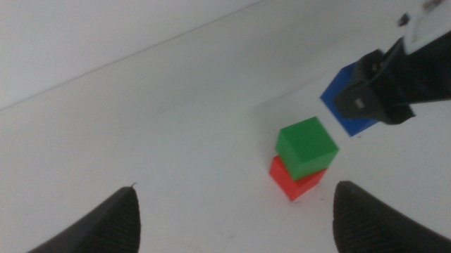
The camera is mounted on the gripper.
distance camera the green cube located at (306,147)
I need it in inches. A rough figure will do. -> Around 15 inches.
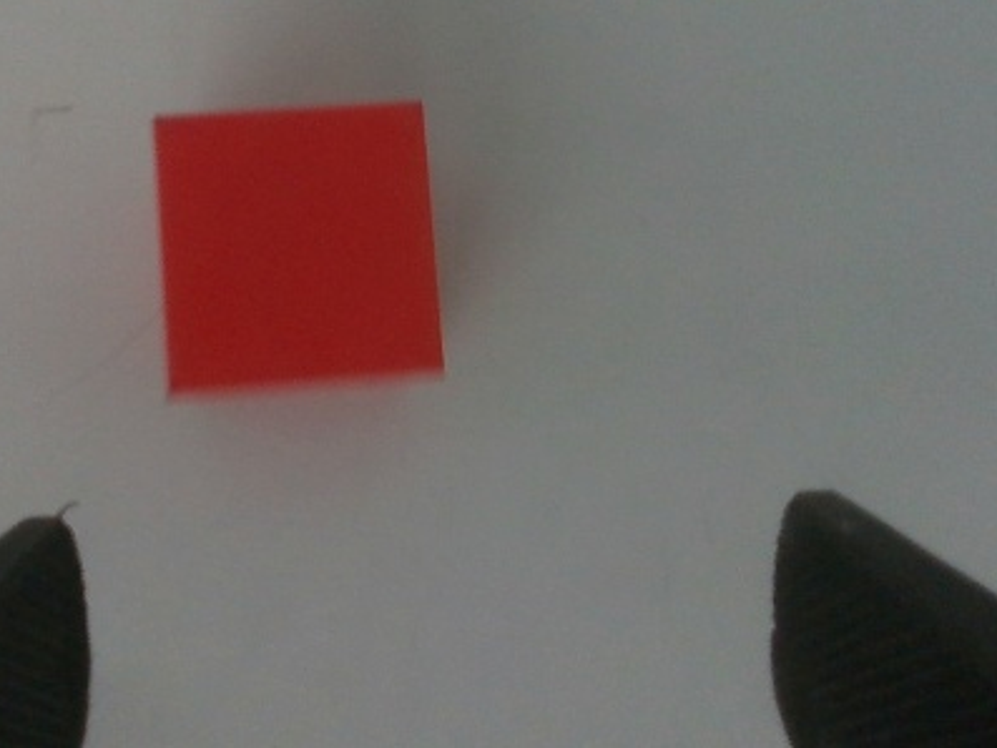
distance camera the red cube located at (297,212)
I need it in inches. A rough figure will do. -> Around 8 inches.
